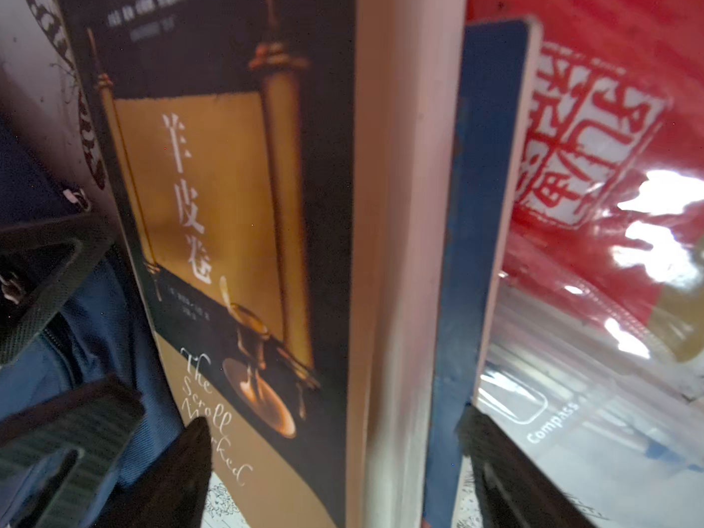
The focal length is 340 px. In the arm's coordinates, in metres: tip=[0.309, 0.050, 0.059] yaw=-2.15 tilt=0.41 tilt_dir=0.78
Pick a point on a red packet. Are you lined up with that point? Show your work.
Red packet: pixel (645, 83)
Where the gripper would land: (334, 436)
Offset right in the image ~ 0.060 m
Offset up in the image ~ 0.085 m
Image right, in the arm's axes = (cos(yaw), sin(yaw)) = (cos(-2.15), sin(-2.15)) = (-0.547, -0.837)
Image up, in the arm's axes = (-sin(yaw), cos(yaw)) = (0.837, -0.547)
Move = offset right * image right + offset up * image up = 0.060 * (-0.547, -0.837) + 0.085 * (0.837, -0.547) = (0.038, -0.097) m
Target = tip + move = (0.309, 0.050) + (0.038, -0.097) = (0.347, -0.047) m
Distance to move = sqrt(0.038**2 + (-0.097)**2) = 0.104 m
Lined up (within 0.02 m)? 0.104 >= 0.02, so no
